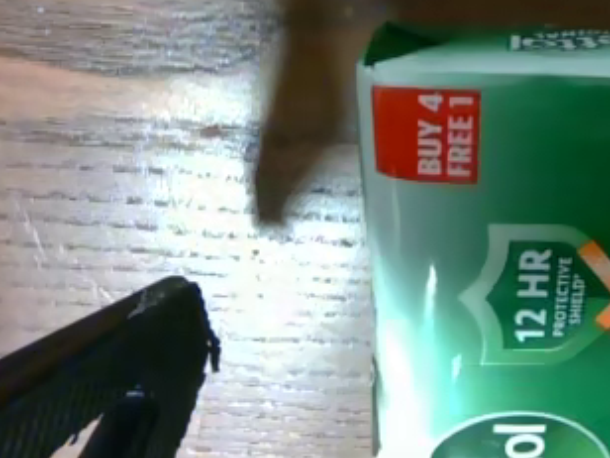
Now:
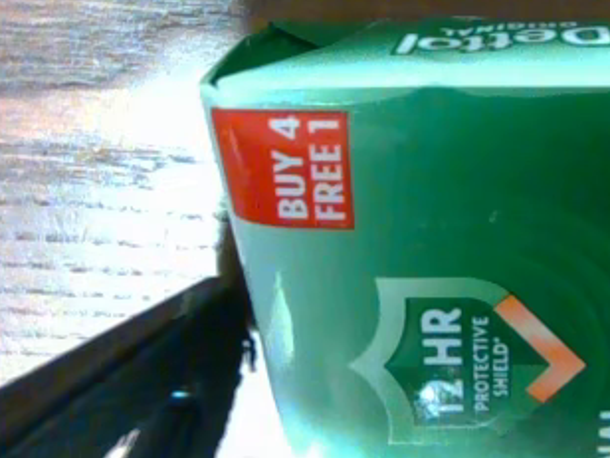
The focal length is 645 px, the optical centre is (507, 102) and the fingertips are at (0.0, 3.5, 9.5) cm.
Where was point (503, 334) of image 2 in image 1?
[582, 272]
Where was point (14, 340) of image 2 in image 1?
[110, 294]
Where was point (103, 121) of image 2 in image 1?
[221, 102]
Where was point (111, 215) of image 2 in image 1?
[216, 183]
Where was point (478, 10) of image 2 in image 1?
[548, 21]
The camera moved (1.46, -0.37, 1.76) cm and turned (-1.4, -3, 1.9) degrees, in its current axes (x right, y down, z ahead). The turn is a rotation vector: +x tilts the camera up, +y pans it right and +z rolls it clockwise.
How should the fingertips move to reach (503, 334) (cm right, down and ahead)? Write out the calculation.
Match in image 1: (582, 272)
Lens distortion: small
Corrected for the turn = (582, 272) rotated by (1.4, 3, -1.9) degrees = (621, 253)
Shift in x = 621 - 503 = 118 px
Pixels from centre = 621 - 507 = 114 px
Depth = (focal length * move right - pixels from centre * move ahead) / shift = (645 * 1.46 - 114 * 1.76) / 118 = (941.7 - 200.64) / 118 = 741.06 / 118 = 6.3 cm
Right of the camera = (x - centre x) * depth / focal length = (503 - 507) * 6.3 / 645 = 0.0 cm
Down from the camera = (y - centre y) * depth / focal length = (334 - 102) * 6.3 / 645 = 2.3 cm
From the fingertips = (right, down, depth) - fingertips = (0.0, 2.3, 6.3) - (0.0, 3.5, 9.5) = (0.0, -1.2, -3.2) cm
Between the fingers? no
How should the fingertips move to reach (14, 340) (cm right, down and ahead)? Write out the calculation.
Match in image 1: (110, 294)
Lens distortion: small
Corrected for the turn = (110, 294) rotated by (1.4, 3, -1.9) degrees = (164, 284)
Shift in x = 164 - 14 = 150 px
Pixels from centre = 164 - 507 = -343 px
Depth = (focal length * move right - pixels from centre * move ahead) / shift = (645 * 1.46 - (-343) * 1.76) / 150 = (941.7 - (-603.68)) / 150 = 1545.38 / 150 = 10.3 cm
Right of the camera = (x - centre x) * depth / focal length = (14 - 507) * 10.3 / 645 = -7.9 cm
Down from the camera = (y - centre y) * depth / focal length = (340 - 102) * 10.3 / 645 = 3.8 cm
From the fingertips = (right, down, depth) - fingertips = (-7.9, 3.8, 10.3) - (0.0, 3.5, 9.5) = (-7.9, 0.3, 0.8) cm
Between the fingers? no
